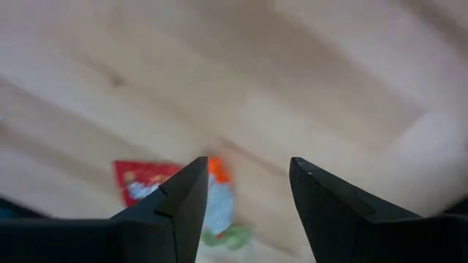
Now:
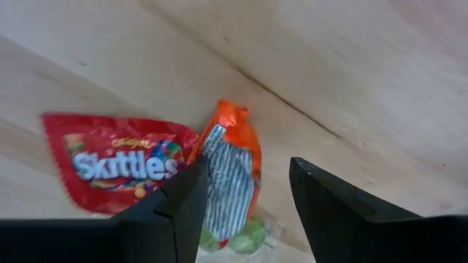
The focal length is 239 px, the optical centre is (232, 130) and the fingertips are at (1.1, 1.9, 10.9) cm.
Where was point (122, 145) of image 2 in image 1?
[157, 178]
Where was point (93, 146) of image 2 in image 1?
[141, 179]
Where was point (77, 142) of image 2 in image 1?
[132, 177]
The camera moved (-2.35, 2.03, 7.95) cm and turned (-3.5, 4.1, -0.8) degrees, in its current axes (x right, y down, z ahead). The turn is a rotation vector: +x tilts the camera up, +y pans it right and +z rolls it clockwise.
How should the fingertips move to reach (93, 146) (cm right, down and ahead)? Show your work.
Same point in image 1: (141, 179)
Lens distortion: small
Corrected for the turn = (141, 179) rotated by (3.5, -4.1, 0.8) degrees = (121, 164)
Shift in x = 121 - 93 = 28 px
Pixels from centre = 121 - 232 = -111 px
Depth = (focal length · move right - pixels from centre · move ahead) / shift = (239 · (-2.35) - (-111) · 7.95) / 28 = (-561.65 - (-882.45)) / 28 = 320.8 / 28 = 11.5 cm
Right of the camera = (x - centre x) · depth / focal length = (93 - 232) · 11.5 / 239 = -6.7 cm
Down from the camera = (y - centre y) · depth / focal length = (146 - 130) · 11.5 / 239 = 0.8 cm
From the fingertips = (right, down, depth) - fingertips = (-6.7, 0.8, 11.5) - (1.1, 1.9, 10.9) = (-7.8, -1.1, 0.6) cm
Between the fingers? no
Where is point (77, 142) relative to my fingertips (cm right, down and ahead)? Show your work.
Same point in image 1: (132, 177)
Lens distortion: small
Corrected for the turn = (132, 177) rotated by (3.5, -4.1, 0.8) degrees = (112, 162)
Shift in x = 112 - 77 = 35 px
Pixels from centre = 112 - 232 = -120 px
Depth = (focal length · move right - pixels from centre · move ahead) / shift = (239 · (-2.35) - (-120) · 7.95) / 35 = (-561.65 - (-954)) / 35 = 392.35 / 35 = 11.2 cm
Right of the camera = (x - centre x) · depth / focal length = (77 - 232) · 11.2 / 239 = -7.3 cm
Down from the camera = (y - centre y) · depth / focal length = (142 - 130) · 11.2 / 239 = 0.6 cm
From the fingertips = (right, down, depth) - fingertips = (-7.3, 0.6, 11.2) - (1.1, 1.9, 10.9) = (-8.4, -1.3, 0.3) cm
Between the fingers? no
